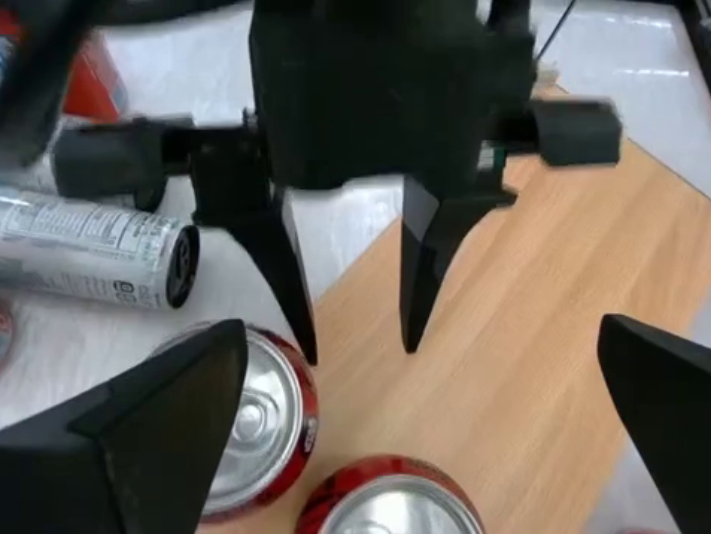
point (602, 142) distance from viewpoint ... 16 centimeters
3D distance between point (60, 418) and point (395, 188) ... 33 centimeters
deeper of point (60, 418) and point (395, 188) ... point (395, 188)
point (96, 313) compared to point (441, 445), nearer ... point (441, 445)
closer one (point (586, 79), point (458, 126)) ... point (458, 126)
est. distance point (441, 445) to point (586, 79) ... 37 centimeters
